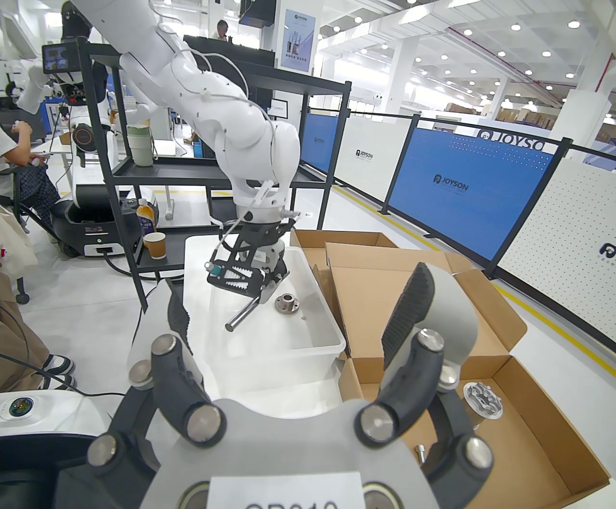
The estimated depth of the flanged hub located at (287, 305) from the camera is 0.487 m.
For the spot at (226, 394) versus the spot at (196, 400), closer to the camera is the spot at (196, 400).
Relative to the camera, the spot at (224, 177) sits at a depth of 0.925 m.
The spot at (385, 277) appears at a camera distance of 0.510 m.
